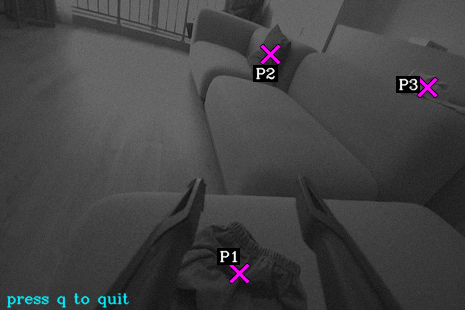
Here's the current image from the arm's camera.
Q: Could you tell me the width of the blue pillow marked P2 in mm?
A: 333
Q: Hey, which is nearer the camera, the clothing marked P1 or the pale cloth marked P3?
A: clothing
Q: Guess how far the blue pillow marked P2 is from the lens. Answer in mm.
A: 1655
